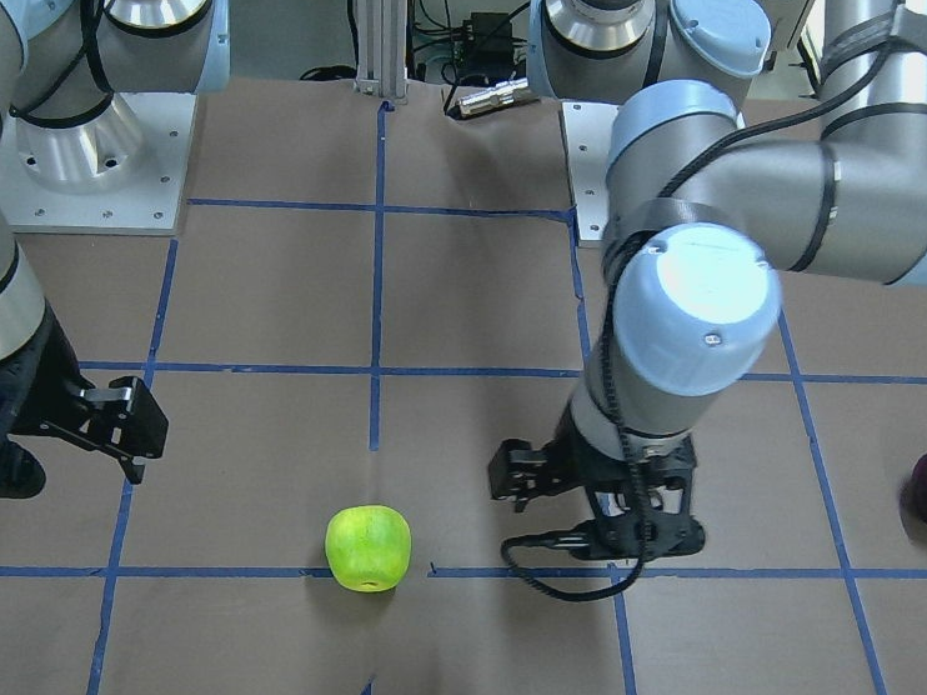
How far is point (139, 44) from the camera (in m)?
0.900
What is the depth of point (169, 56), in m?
0.917
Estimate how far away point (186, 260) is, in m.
1.039
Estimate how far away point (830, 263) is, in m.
0.504
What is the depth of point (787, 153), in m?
0.519
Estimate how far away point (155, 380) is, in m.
0.952
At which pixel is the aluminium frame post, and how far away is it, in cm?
(382, 13), 109.0 cm
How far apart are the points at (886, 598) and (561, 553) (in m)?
0.325
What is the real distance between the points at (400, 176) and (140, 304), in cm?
36.4
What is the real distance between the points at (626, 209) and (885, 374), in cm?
62.5
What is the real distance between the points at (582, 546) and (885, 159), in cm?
73.5
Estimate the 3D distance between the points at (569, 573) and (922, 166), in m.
0.791
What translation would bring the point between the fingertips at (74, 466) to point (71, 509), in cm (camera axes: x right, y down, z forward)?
-10.5, 4.9, 24.3
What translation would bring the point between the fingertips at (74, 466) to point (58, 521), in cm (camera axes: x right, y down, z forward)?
-11.6, 6.1, 23.7
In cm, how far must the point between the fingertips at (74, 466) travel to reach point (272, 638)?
27.5
